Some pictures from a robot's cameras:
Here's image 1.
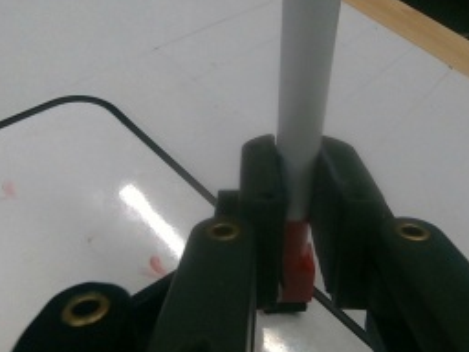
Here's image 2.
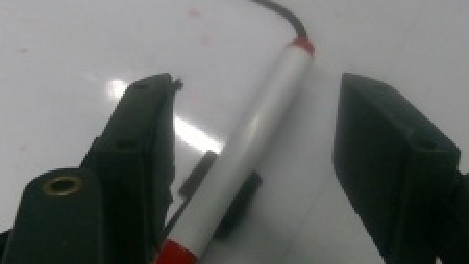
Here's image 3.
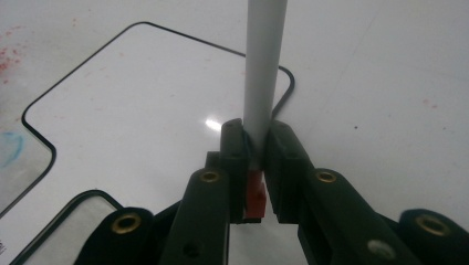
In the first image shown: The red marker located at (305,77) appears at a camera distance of 3 inches.
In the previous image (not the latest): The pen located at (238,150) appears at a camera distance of 5 inches.
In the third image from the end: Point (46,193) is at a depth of 6 inches.
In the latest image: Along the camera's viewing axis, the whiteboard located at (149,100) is 8 inches out.
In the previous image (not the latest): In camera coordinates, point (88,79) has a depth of 6 inches.
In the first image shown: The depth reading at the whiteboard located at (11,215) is 6 inches.
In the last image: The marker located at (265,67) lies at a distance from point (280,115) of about 4 inches.
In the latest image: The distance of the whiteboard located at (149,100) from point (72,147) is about 3 inches.
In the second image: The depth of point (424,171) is 3 inches.
